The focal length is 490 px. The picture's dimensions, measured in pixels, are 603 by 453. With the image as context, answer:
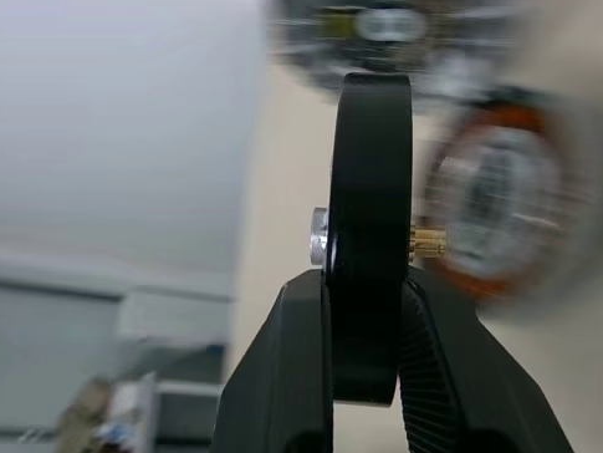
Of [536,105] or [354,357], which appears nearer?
[354,357]

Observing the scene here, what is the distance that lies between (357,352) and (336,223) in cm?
2.3

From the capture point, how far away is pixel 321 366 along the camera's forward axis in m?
0.065

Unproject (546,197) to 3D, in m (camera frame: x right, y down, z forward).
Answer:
(0.080, -0.010, 0.160)

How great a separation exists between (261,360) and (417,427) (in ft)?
0.089

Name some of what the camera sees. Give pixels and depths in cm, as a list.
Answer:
- spoked rotor (371, 176): 8.7 cm

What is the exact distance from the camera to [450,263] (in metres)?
0.205

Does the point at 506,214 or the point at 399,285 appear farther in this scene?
the point at 506,214

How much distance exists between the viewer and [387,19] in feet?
0.604

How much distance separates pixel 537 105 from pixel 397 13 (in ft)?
0.199

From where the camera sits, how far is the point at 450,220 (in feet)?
0.692

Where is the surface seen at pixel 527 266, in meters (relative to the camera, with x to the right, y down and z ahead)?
(0.076, 0.014, 0.163)

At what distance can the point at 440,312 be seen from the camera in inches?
2.93

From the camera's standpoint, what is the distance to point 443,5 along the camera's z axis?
0.173 m

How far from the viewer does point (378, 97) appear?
0.324 feet

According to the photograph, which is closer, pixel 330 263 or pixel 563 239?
pixel 330 263

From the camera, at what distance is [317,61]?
0.204 meters

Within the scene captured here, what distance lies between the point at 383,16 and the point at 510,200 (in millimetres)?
83
